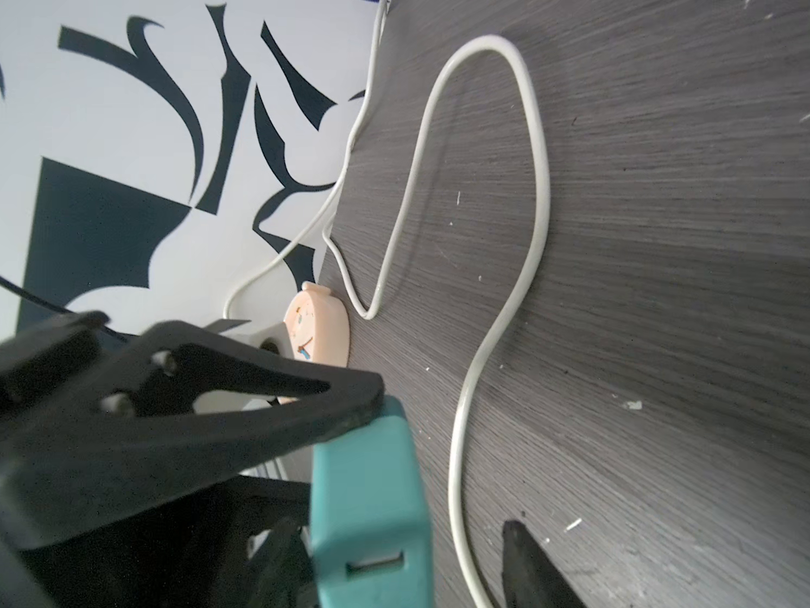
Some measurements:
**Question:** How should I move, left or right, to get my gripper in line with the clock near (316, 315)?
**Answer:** left

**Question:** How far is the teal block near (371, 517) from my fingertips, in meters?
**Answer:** 0.025 m

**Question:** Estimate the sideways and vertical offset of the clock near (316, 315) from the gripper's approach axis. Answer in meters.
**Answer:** 0.100 m to the left and 0.063 m down

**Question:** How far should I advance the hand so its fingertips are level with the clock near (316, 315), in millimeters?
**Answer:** 266 mm

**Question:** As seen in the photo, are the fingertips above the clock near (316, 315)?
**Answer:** no

